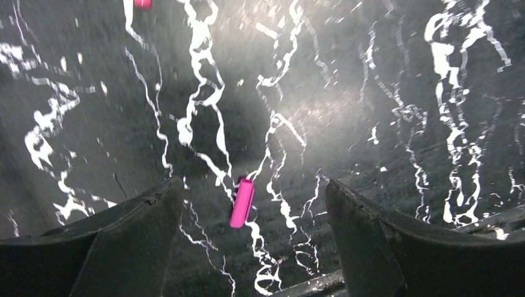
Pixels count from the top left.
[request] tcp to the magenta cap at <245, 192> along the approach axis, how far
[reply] 0.034 meters more.
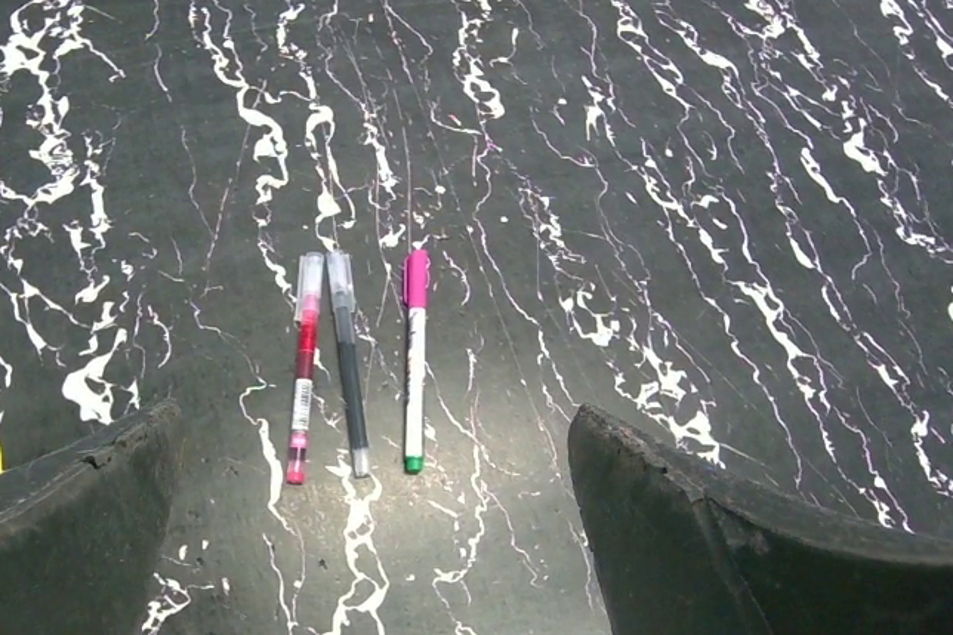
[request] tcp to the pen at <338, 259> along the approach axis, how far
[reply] 0.213 meters more.
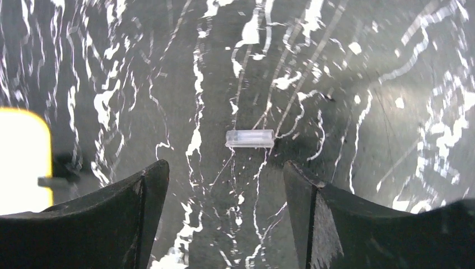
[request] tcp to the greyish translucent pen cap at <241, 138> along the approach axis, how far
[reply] 0.050 meters more.
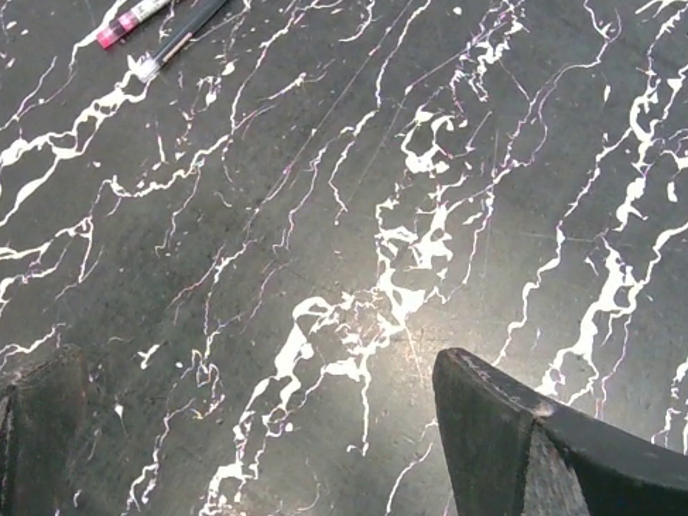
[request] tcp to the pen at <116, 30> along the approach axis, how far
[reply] 0.295 meters more.
